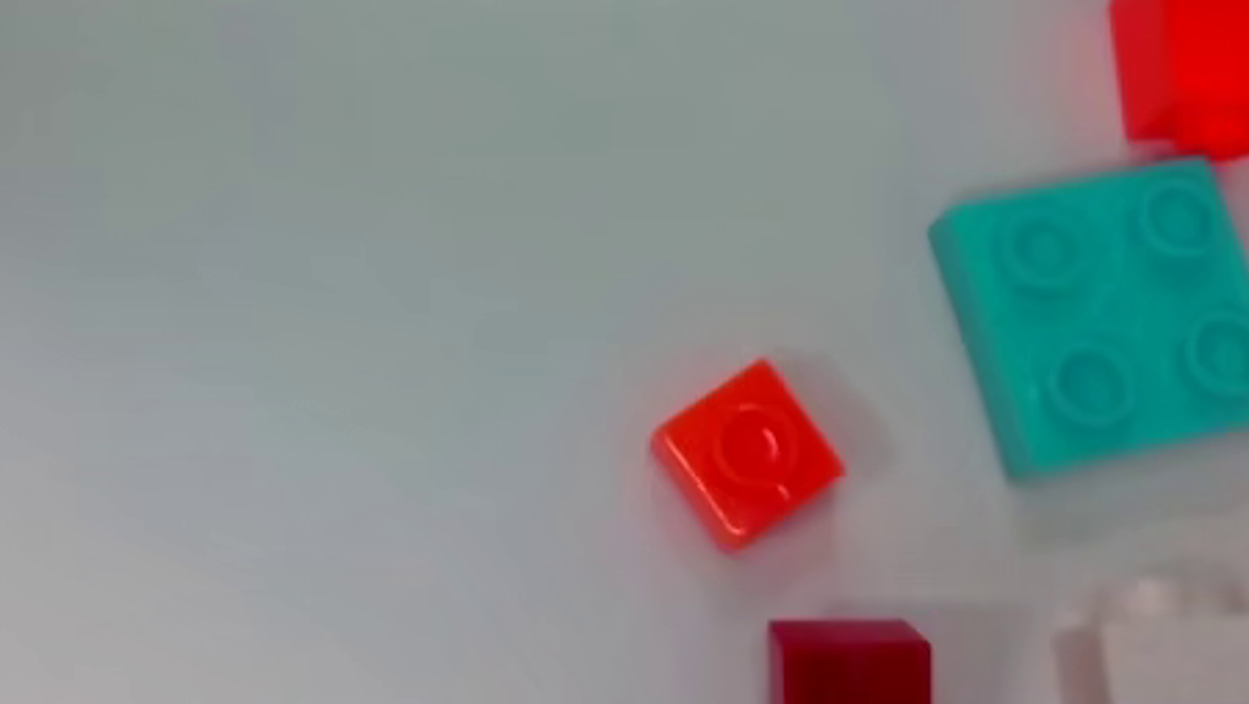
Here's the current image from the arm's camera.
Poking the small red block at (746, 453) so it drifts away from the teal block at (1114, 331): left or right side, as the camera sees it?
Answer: Right
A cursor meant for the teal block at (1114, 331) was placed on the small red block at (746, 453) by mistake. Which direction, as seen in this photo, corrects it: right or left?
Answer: Right
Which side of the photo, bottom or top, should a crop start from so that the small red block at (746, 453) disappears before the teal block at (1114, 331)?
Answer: Bottom
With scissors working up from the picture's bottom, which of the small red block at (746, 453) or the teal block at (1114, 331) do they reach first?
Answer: The small red block
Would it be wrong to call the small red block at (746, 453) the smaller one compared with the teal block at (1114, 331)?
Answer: No
